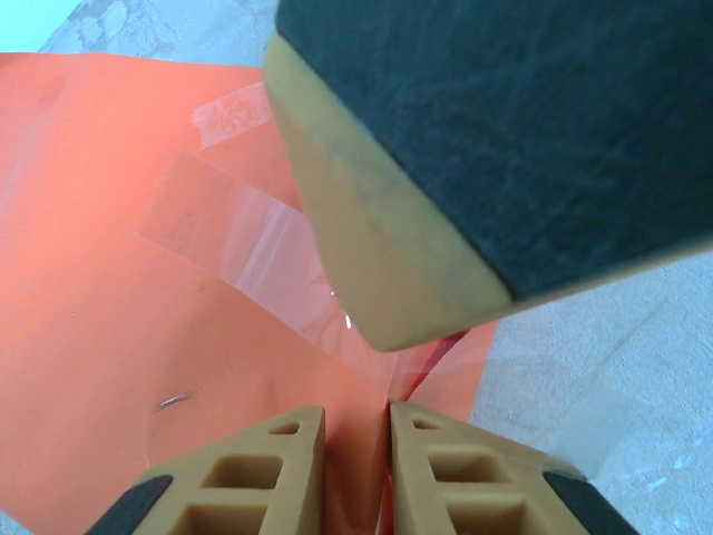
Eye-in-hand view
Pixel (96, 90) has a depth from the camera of 17 centimetres.
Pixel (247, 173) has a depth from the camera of 15 centimetres.
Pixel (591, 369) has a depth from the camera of 14 centimetres.
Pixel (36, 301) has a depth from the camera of 15 centimetres.
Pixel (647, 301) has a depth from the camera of 14 centimetres.
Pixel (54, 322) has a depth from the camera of 14 centimetres.
